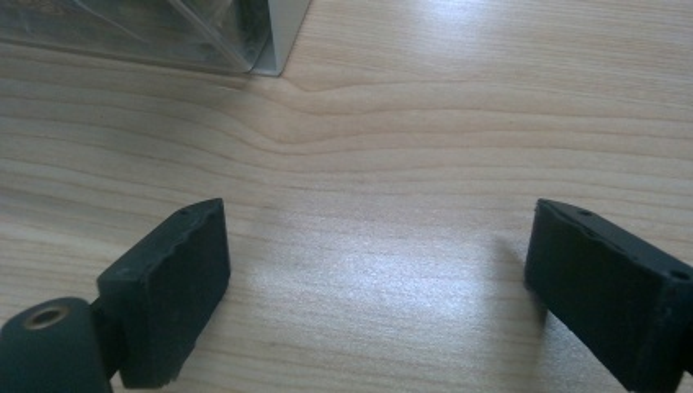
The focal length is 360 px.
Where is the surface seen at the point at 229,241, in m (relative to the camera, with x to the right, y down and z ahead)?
(-0.035, 0.014, 0.107)

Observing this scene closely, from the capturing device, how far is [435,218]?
0.358 feet

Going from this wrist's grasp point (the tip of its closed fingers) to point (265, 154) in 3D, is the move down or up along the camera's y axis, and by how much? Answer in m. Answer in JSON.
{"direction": "up", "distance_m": 0.020}

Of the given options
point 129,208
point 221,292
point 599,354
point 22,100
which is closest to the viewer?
point 599,354

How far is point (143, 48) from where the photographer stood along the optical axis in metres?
0.130

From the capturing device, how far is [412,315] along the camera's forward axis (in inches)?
3.80

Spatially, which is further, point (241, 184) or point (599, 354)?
point (241, 184)

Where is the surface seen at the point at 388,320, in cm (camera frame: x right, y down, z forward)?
(1.1, 3.4, 9.6)

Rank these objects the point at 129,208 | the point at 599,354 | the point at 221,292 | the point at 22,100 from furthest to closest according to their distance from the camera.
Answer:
the point at 22,100, the point at 129,208, the point at 221,292, the point at 599,354

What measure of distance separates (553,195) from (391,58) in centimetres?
7.8

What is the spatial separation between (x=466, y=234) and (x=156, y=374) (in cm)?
8.5

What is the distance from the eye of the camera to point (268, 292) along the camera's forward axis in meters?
0.099

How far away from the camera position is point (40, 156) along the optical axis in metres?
0.120

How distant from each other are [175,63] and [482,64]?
119 mm

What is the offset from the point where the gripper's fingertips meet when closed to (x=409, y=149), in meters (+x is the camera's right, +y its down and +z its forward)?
(0.013, -0.022, 0.008)

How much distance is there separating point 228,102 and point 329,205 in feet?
0.187

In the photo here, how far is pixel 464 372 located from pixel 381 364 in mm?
21

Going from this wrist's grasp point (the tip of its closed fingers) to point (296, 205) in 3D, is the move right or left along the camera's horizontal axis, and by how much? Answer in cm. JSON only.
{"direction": "left", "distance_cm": 2.4}

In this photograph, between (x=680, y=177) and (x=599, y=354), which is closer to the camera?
(x=599, y=354)

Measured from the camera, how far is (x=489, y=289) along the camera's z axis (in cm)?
10.0

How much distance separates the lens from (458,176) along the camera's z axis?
0.381ft

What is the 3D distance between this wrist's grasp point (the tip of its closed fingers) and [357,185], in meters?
0.011

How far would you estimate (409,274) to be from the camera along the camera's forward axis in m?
0.102

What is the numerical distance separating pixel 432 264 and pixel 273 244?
4.7cm

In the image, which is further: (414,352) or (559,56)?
(559,56)

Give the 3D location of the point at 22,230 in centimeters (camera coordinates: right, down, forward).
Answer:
(-9.9, 1.0, 10.8)

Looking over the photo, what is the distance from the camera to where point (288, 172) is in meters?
0.117
